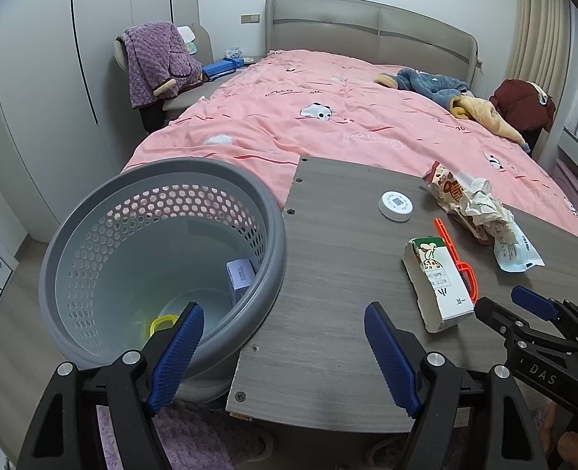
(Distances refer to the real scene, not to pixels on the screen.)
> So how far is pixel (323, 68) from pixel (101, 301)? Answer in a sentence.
From pixel (323, 68) to pixel (101, 301) it is 144.9 cm.
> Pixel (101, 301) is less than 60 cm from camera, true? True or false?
true
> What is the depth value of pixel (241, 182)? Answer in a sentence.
The photo places pixel (241, 182) at a depth of 26.8 cm.
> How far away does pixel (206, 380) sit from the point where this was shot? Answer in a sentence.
Pixel (206, 380) is at a depth of 31.4 cm.
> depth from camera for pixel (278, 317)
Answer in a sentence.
The estimated depth of pixel (278, 317) from the camera is 18.7 cm.
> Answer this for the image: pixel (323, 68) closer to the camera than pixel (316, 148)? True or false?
false
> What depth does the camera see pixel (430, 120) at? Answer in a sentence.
Pixel (430, 120) appears at a camera distance of 66.8 cm.
